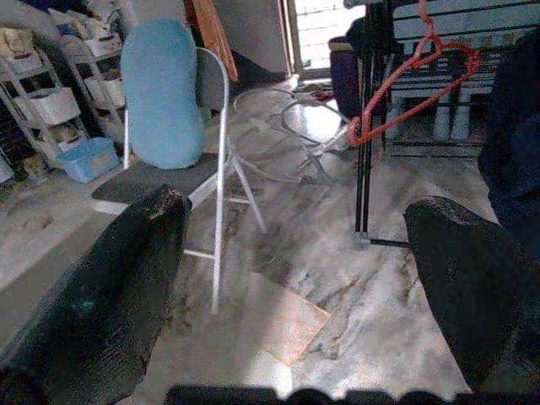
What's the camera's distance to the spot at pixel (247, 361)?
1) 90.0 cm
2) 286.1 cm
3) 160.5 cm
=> 1
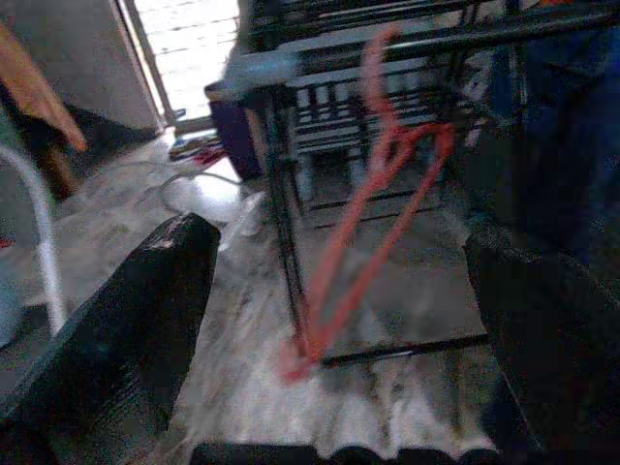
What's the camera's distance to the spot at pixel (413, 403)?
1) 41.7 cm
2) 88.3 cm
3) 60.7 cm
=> 2
